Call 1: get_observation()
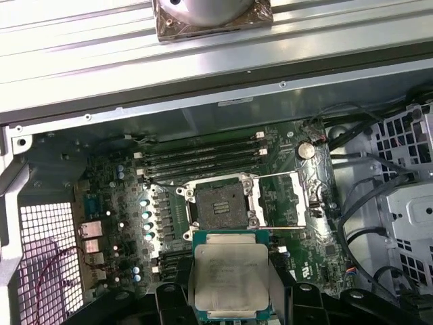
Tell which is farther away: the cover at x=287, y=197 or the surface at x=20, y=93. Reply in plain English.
The cover at x=287, y=197, I'd say.
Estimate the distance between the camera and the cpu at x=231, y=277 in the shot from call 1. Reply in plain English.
It's roughly 154 mm from the lens.
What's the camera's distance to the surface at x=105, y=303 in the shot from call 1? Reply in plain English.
The surface at x=105, y=303 in the shot from call 1 sits about 102 mm away.
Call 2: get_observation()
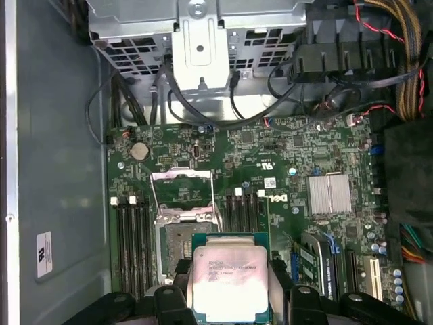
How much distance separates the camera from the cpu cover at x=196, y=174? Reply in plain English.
Maybe 306 mm.
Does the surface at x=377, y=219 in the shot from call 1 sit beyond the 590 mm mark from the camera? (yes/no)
no
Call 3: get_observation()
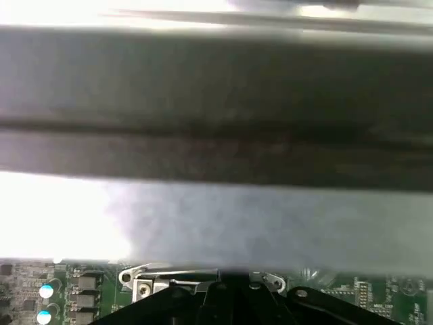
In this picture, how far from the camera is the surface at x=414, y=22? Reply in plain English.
Close to 202 mm.
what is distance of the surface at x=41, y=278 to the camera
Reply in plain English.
164 mm from the camera.
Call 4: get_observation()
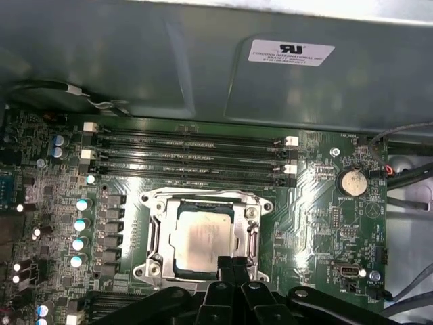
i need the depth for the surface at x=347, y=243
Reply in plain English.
The surface at x=347, y=243 sits about 208 mm away.
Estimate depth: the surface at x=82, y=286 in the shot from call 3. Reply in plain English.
Around 159 mm.
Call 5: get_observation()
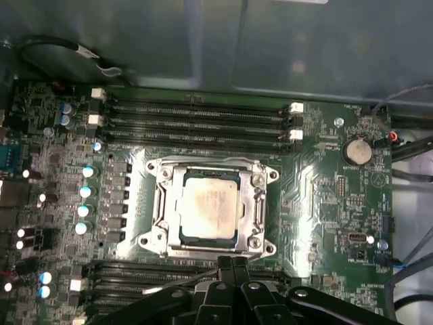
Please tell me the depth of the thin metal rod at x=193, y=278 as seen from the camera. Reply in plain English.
The thin metal rod at x=193, y=278 sits about 192 mm away.
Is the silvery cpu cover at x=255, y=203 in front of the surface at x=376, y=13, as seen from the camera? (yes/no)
no
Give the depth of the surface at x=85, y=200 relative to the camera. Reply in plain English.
It's 201 mm away.
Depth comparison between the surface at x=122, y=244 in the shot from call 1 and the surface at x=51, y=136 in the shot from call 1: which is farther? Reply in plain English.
That would be the surface at x=122, y=244 in the shot from call 1.
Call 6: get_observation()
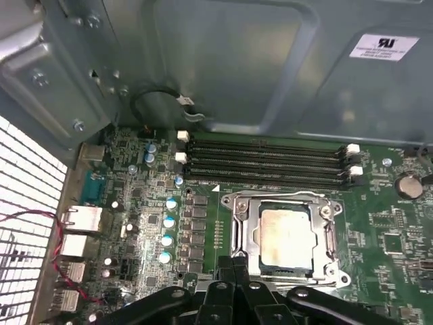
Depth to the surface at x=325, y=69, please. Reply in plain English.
It's about 167 mm away.
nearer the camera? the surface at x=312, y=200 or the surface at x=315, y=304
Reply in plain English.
The surface at x=315, y=304 is the nearer one.
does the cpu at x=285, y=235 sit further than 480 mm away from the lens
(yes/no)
no
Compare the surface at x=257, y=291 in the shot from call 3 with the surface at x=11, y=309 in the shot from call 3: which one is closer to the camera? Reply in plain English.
The surface at x=257, y=291 in the shot from call 3, it seems.
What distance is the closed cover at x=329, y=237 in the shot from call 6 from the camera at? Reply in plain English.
Roughly 212 mm from the viewpoint.
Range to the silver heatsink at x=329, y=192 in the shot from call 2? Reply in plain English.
Approximately 293 mm.
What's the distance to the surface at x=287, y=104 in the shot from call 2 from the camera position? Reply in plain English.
Its depth is about 321 mm.
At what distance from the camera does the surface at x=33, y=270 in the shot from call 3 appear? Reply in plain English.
Roughly 165 mm from the viewpoint.
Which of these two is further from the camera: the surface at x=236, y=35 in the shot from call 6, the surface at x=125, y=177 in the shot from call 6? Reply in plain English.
The surface at x=125, y=177 in the shot from call 6 is further away.
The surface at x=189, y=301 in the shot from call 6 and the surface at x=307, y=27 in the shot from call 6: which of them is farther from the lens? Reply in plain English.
The surface at x=307, y=27 in the shot from call 6 is deeper.
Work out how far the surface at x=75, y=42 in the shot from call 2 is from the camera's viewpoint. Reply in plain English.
Close to 255 mm.
